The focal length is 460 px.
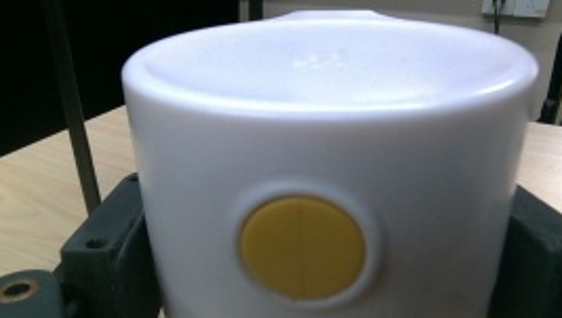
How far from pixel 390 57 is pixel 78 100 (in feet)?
0.710

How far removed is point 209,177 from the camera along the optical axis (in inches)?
1.81

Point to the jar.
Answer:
(333, 190)

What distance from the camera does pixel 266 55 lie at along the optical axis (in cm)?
5.9

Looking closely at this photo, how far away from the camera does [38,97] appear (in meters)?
1.234

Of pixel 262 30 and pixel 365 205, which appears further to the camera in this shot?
pixel 262 30

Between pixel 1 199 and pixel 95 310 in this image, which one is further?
pixel 1 199

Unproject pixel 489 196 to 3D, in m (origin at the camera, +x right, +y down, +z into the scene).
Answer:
(0.023, 0.004, 0.050)

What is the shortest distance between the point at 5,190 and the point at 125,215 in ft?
1.096

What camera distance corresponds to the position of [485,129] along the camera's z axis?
4.4cm

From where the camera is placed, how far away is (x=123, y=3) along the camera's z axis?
129.8cm

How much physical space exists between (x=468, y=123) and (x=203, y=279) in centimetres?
3.3

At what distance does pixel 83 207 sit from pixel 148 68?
30.4 centimetres

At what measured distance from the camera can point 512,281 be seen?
7.2cm

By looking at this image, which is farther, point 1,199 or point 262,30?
point 1,199

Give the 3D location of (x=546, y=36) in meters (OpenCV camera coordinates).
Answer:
(0.756, -0.348, 1.316)

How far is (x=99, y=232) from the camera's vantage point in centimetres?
6.7

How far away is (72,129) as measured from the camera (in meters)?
0.243
